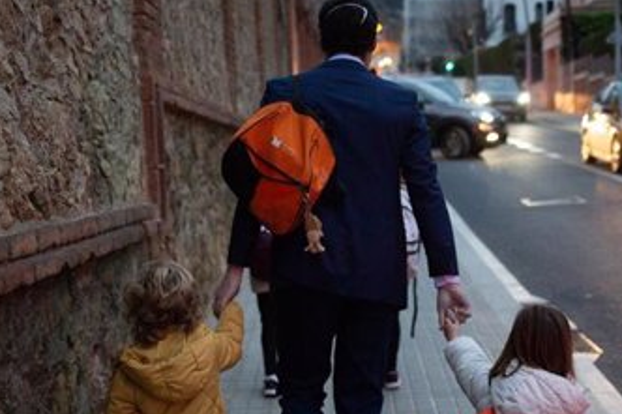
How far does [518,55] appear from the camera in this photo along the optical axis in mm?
78720

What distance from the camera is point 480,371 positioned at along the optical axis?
12.0 ft

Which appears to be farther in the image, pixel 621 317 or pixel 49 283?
pixel 621 317

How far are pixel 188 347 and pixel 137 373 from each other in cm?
18

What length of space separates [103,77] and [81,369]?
64.6 inches

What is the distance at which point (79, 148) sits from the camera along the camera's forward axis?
487 centimetres

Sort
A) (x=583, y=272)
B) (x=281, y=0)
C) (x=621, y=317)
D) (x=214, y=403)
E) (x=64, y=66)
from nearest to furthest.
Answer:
1. (x=214, y=403)
2. (x=64, y=66)
3. (x=621, y=317)
4. (x=583, y=272)
5. (x=281, y=0)

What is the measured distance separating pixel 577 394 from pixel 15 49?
7.21 ft

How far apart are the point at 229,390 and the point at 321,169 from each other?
3.42m

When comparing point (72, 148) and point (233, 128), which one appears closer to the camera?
point (72, 148)

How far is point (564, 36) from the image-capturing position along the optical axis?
196ft

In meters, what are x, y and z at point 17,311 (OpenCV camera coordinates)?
(-0.92, 0.33, 3.66)

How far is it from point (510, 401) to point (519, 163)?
21.9m

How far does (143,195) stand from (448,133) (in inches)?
826

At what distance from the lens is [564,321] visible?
140 inches

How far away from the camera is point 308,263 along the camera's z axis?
12.9ft

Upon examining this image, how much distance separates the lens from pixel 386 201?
404 centimetres

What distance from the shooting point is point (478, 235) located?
14214 millimetres

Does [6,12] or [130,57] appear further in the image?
[130,57]

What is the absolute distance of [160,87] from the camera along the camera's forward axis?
22.8 ft

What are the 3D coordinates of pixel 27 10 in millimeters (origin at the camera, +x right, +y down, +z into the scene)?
(-1014, -702, 4197)

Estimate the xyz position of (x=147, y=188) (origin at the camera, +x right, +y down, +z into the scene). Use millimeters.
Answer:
(-906, -103, 6448)

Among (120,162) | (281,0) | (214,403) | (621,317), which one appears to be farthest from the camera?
(281,0)
